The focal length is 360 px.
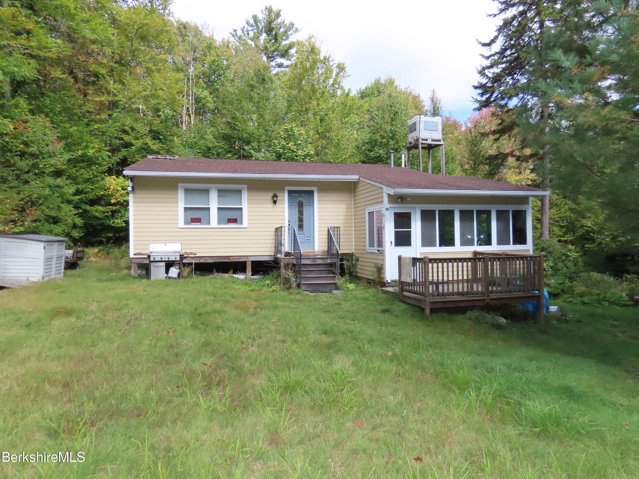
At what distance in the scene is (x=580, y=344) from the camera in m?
6.57

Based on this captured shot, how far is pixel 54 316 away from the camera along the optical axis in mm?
5996

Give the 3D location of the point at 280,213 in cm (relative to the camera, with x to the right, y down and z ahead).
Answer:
(-125, -85, 1150)

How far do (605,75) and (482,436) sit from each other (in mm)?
5391

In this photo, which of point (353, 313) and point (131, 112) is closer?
point (353, 313)

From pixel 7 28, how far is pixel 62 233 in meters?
6.86

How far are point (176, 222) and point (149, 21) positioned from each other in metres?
13.8

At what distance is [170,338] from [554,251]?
1352 centimetres

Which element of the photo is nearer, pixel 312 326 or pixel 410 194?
pixel 312 326

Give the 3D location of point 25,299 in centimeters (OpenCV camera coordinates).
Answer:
(-579, 118, 702)

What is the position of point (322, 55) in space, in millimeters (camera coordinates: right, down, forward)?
(184, -11749, 22812)

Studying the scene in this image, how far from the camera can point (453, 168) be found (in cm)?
2464

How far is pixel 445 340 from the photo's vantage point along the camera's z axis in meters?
5.73

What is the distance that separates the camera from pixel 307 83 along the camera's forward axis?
74.8 ft

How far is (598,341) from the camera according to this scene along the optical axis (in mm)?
6844

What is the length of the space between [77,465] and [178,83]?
21697 mm

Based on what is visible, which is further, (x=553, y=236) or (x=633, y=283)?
(x=553, y=236)

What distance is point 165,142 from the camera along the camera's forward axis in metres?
19.7

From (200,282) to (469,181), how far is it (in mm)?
8682

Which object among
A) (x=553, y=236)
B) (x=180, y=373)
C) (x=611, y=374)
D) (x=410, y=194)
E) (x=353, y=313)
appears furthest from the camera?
(x=553, y=236)

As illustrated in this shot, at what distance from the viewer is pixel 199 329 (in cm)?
555

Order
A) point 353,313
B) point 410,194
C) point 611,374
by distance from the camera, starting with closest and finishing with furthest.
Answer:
point 611,374 → point 353,313 → point 410,194

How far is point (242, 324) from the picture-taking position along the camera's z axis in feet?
19.2
